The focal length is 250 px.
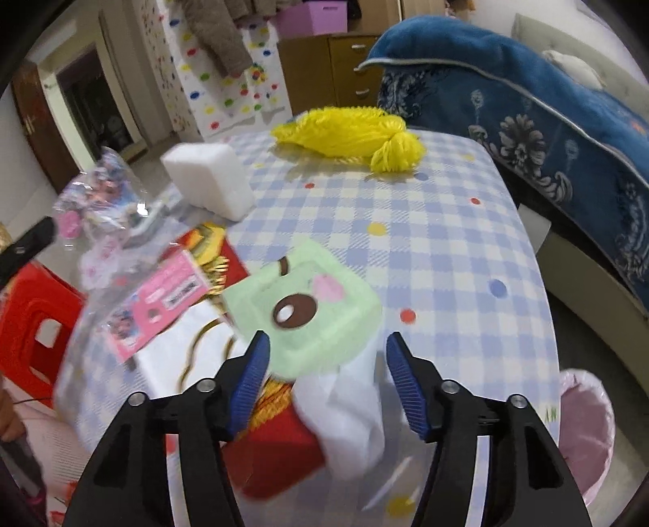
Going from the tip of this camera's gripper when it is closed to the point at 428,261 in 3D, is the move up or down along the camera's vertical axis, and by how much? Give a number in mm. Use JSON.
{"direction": "up", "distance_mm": 46}

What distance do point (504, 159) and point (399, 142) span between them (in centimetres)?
29.8

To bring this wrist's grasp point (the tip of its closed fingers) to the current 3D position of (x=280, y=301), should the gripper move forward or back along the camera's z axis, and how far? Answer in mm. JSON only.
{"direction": "forward", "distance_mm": 19}

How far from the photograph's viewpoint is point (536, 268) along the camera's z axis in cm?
15.7

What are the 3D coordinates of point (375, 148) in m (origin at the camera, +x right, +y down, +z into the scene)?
(0.045, -0.122, 0.216)

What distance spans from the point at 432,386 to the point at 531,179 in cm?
45.2

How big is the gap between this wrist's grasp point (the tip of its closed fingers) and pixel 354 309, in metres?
0.030

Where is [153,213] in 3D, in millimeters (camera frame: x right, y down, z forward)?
(-194, -69, 224)

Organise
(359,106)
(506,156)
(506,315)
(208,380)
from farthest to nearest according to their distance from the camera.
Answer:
(359,106)
(506,156)
(506,315)
(208,380)

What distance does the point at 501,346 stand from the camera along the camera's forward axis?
0.122 meters

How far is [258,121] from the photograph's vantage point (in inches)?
50.41

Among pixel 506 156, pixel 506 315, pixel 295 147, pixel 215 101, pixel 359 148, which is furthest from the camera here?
pixel 215 101

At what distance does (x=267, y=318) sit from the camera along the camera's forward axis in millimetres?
142

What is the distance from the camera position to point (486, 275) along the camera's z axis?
0.498ft

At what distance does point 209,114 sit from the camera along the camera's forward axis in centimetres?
105.3

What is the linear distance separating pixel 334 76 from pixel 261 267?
50.26 inches

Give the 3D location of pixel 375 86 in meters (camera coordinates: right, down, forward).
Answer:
(0.279, -1.107, 1.135)

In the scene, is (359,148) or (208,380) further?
(359,148)

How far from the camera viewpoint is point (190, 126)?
45.45 inches

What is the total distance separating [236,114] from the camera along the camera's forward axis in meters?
1.155

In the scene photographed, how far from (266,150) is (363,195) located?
6.87 inches

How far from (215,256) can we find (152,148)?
116.37 inches

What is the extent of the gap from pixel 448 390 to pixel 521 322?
4.11 inches

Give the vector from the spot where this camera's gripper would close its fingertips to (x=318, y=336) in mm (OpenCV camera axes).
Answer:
(-7, -3, 8)

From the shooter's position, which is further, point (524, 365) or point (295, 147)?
point (295, 147)

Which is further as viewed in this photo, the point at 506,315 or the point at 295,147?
the point at 295,147

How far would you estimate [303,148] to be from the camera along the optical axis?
0.946 feet
